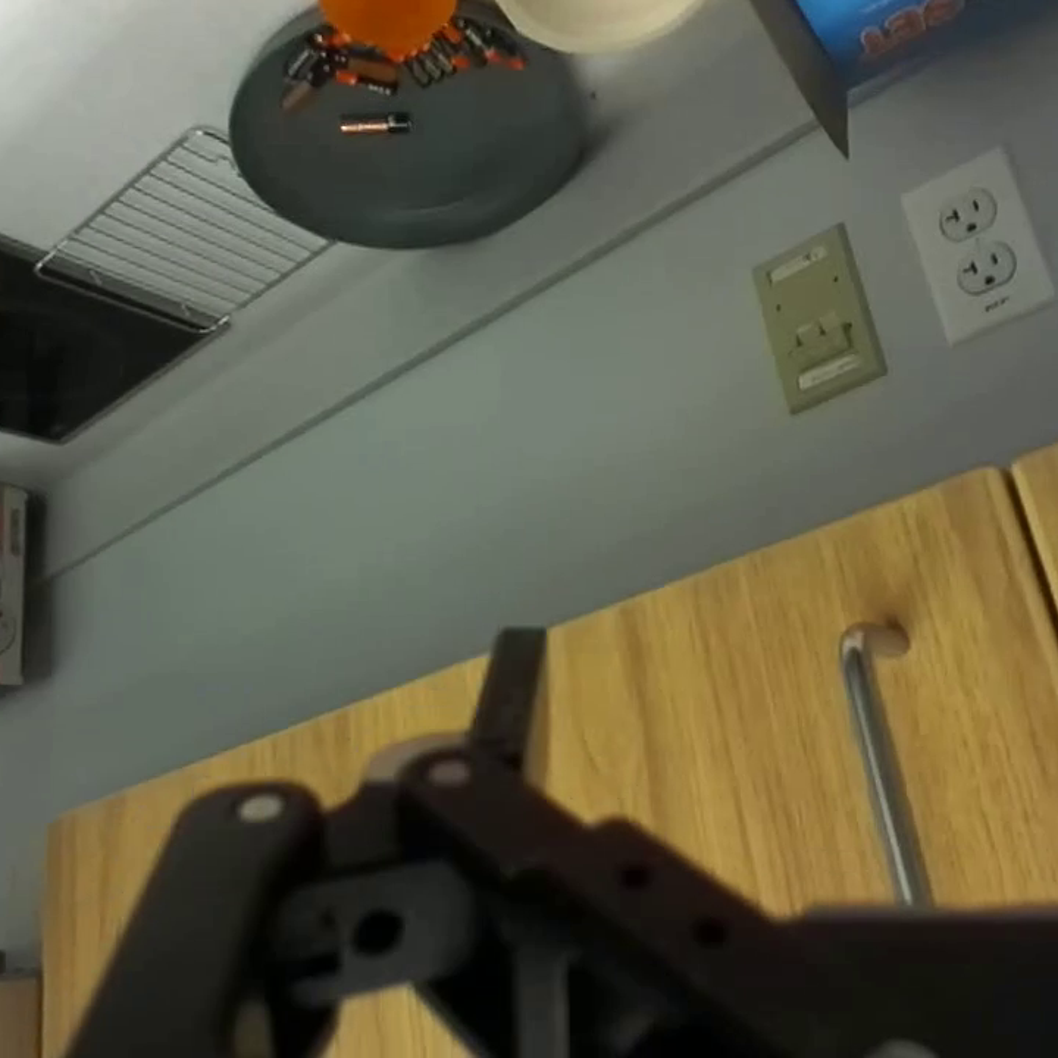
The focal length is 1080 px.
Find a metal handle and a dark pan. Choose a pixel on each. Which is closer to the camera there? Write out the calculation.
Metal handle: pixel (885, 766), depth ≈ 25.9 cm
Dark pan: pixel (412, 147), depth ≈ 82.1 cm
Compare the depths: 25.9 < 82.1
Closer: metal handle
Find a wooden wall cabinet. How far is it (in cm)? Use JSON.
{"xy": [735, 736], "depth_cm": 29.2}
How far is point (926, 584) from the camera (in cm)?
27.2
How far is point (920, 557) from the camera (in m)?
0.27
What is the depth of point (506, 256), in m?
0.90
